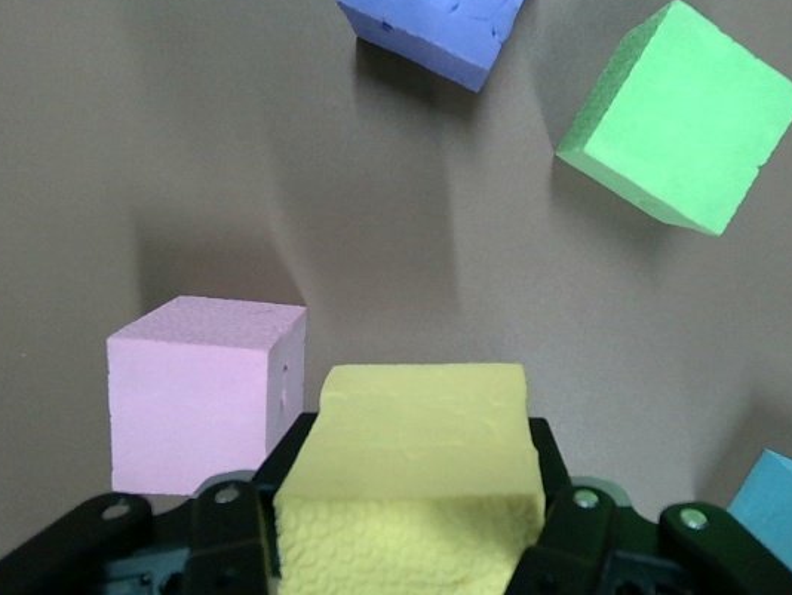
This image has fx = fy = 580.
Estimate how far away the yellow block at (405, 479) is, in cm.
12.7
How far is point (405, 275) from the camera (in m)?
0.269
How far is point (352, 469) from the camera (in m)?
0.130
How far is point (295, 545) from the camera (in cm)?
12.1
